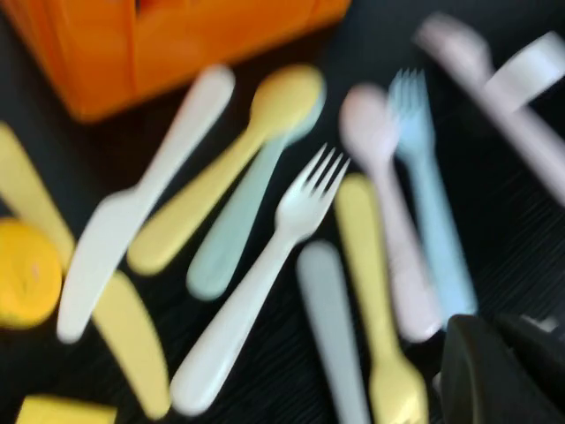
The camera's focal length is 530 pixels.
Prompt: When you look at this picture and think about how far things are from the camera, which would you say is nearer, the spot at x=386, y=255 or the spot at x=66, y=69?
Response: The spot at x=66, y=69.

Prompt: what is distance between the spot at x=66, y=69 and the spot at x=293, y=262
Response: 153 millimetres.

Prompt: What's the distance from my viewpoint to the spot at x=293, y=262?
Response: 299 millimetres.

